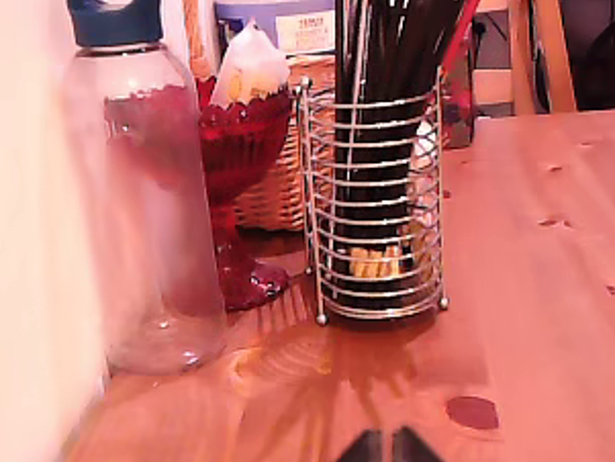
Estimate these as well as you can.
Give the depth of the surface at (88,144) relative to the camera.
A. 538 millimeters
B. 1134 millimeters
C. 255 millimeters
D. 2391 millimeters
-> A
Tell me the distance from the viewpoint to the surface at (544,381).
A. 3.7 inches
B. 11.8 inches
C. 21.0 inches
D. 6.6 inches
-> C
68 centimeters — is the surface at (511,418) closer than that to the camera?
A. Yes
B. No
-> A
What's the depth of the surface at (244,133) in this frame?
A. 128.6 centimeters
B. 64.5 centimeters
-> B
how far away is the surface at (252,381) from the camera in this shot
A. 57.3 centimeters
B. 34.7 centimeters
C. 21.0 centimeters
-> A
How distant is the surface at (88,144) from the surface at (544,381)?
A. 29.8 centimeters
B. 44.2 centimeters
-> A
